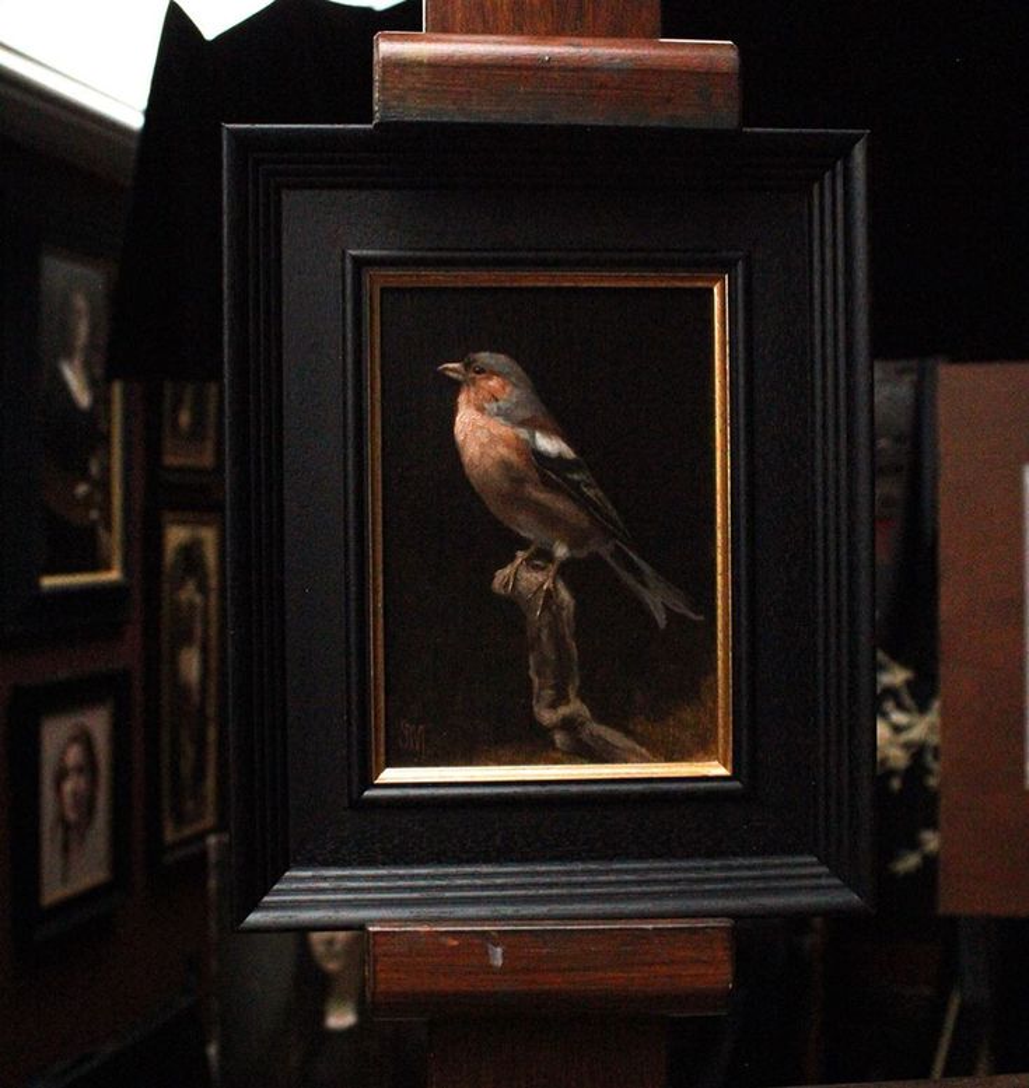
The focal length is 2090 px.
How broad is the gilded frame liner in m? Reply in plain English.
Probably around 0.131 meters.
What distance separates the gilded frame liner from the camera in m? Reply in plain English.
It's 0.773 meters away.
